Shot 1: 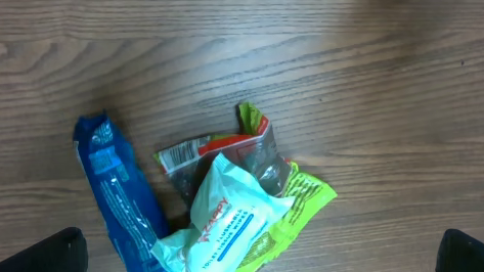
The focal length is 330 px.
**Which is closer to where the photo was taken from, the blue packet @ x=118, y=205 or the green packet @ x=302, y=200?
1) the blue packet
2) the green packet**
1

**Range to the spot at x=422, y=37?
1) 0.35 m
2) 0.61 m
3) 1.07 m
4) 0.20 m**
1

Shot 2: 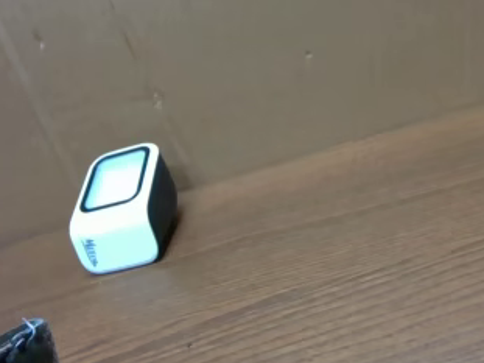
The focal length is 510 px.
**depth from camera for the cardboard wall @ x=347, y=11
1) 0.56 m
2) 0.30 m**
1

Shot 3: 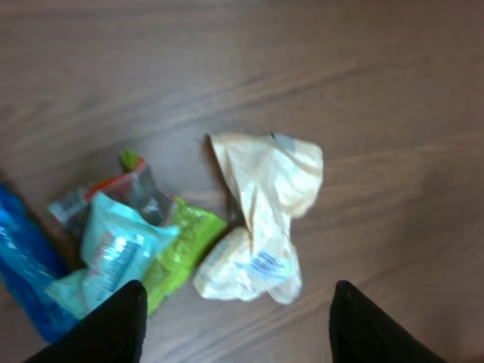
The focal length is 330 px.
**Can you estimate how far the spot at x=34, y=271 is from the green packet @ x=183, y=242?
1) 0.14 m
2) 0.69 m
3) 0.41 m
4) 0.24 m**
1

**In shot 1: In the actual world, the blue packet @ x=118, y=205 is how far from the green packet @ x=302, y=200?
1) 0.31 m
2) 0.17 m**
2

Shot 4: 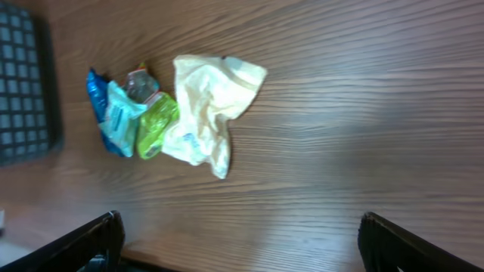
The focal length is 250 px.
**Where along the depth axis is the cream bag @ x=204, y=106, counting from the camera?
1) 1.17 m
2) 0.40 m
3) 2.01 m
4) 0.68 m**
2

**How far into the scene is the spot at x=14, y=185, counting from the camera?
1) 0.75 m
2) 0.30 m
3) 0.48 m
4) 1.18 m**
1

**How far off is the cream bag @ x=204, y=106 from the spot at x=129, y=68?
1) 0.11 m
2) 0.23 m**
2

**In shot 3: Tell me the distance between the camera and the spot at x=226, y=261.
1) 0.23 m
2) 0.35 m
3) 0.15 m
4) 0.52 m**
2

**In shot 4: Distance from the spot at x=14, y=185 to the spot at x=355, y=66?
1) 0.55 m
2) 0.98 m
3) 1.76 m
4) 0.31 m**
2

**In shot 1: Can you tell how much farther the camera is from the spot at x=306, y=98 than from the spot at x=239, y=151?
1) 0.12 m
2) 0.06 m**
2

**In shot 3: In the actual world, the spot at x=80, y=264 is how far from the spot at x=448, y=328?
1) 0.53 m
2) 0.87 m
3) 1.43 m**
1

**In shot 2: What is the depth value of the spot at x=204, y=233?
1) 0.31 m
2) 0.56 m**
2

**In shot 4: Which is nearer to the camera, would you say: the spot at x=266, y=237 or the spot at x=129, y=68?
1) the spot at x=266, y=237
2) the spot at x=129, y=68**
1

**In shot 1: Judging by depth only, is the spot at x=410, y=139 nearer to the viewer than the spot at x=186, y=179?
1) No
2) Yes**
1

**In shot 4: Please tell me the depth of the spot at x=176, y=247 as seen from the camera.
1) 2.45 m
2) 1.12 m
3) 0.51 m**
3

